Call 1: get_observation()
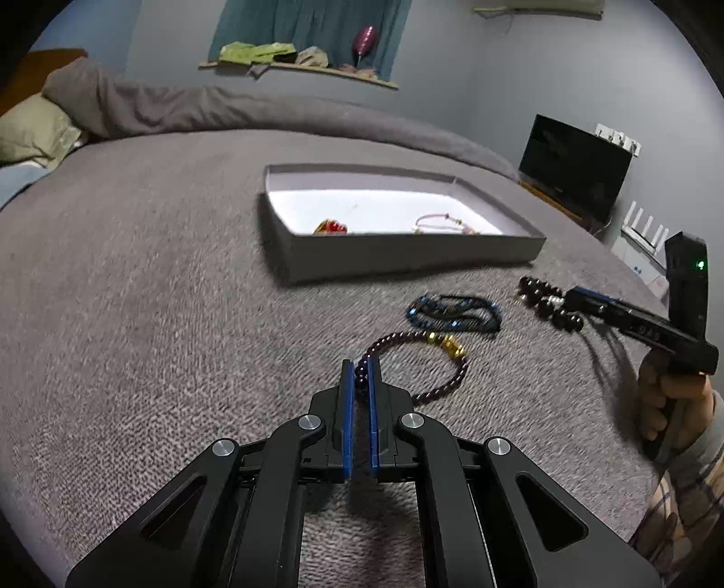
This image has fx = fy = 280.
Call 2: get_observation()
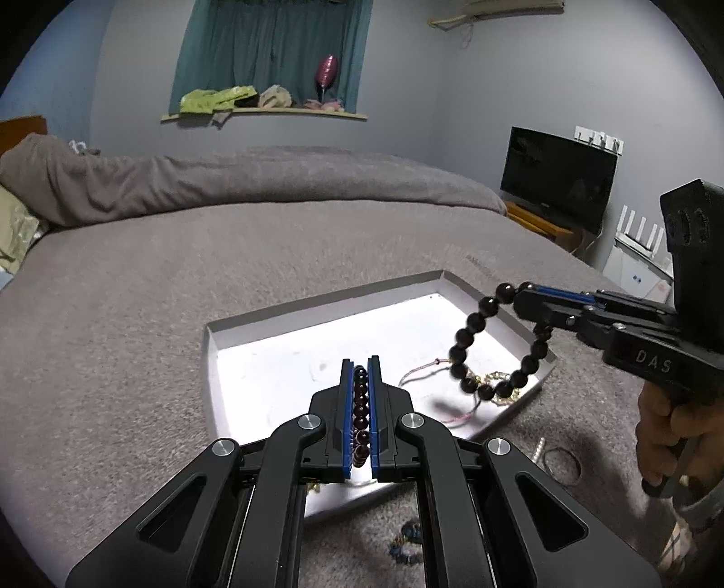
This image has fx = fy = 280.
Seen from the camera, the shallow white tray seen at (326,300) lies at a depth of 287 millimetres.
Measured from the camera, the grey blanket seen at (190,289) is 327 millimetres away.
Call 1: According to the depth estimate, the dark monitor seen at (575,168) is 1100 millimetres from the camera.
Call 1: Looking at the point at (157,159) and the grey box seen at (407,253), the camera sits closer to the grey box seen at (407,253).
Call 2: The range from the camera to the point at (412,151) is 2272 millimetres.
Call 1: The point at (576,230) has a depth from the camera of 569 millimetres.
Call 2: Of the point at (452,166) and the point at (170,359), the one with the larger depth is the point at (452,166).
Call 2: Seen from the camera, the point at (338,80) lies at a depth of 1960 millimetres.
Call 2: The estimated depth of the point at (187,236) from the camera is 468 millimetres.
